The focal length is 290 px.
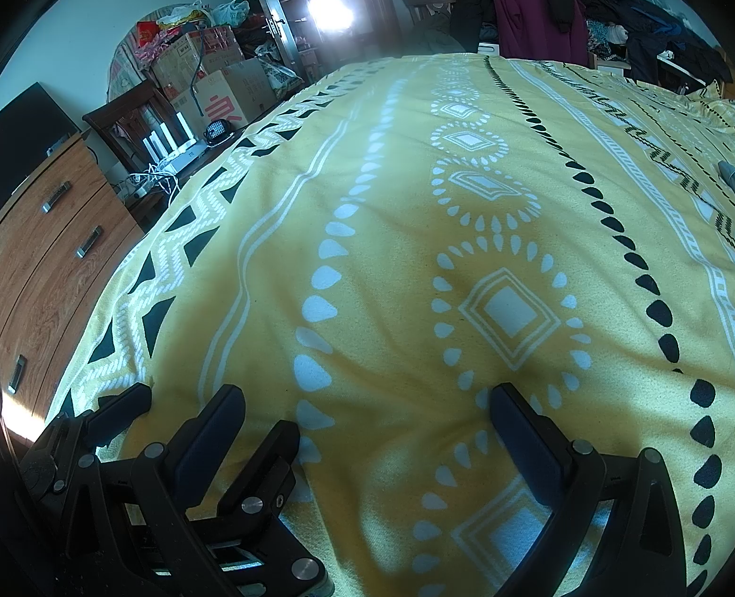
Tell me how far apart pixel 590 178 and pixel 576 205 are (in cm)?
5.3

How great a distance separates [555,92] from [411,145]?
1.247 feet

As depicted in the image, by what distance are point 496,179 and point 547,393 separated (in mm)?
152

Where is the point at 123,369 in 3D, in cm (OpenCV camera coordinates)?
(-16.2, 4.6, 13.8)

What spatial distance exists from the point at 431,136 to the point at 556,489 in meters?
0.276

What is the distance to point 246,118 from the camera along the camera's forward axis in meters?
1.015

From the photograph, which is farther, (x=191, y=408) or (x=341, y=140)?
(x=341, y=140)

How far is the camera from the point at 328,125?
323 millimetres

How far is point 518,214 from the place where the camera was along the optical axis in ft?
0.452

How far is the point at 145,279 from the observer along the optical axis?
0.654ft

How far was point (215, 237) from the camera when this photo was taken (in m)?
0.206

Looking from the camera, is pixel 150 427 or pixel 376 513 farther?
pixel 150 427

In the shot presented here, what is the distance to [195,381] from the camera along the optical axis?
0.125 m

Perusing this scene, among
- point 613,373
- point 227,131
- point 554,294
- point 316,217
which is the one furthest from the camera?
point 227,131

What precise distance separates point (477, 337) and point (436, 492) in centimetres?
6.1

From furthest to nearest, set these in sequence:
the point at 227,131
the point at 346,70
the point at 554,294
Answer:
the point at 227,131 > the point at 346,70 > the point at 554,294

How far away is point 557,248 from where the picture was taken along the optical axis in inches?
4.72

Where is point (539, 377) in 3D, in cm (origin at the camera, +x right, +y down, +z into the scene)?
(6.3, 2.9, 9.1)

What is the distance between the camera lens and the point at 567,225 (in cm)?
13.6

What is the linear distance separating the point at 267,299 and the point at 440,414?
101 mm

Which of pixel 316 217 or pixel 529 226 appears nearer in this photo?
pixel 529 226

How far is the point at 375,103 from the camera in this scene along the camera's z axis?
350 mm

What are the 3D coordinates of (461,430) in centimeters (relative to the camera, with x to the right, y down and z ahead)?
(3.3, 4.6, 9.2)
